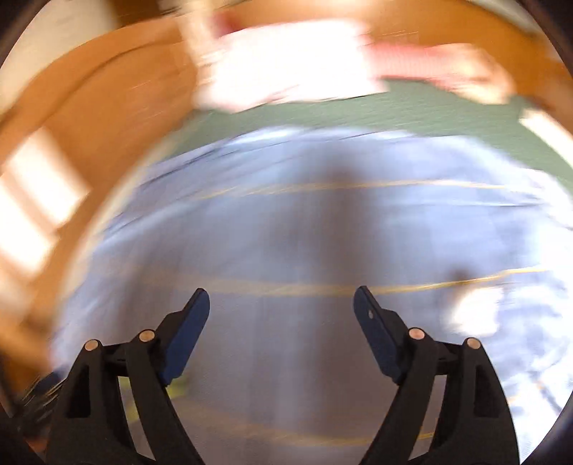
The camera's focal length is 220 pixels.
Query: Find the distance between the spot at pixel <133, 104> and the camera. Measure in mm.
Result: about 485 mm
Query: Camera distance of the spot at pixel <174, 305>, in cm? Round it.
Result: about 22 cm
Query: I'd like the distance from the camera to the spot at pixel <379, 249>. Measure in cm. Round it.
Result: about 21 cm
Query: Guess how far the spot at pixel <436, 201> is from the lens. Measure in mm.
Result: about 234 mm
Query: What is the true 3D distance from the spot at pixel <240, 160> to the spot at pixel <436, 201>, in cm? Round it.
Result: about 32 cm
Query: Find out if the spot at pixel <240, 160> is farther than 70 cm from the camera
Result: no
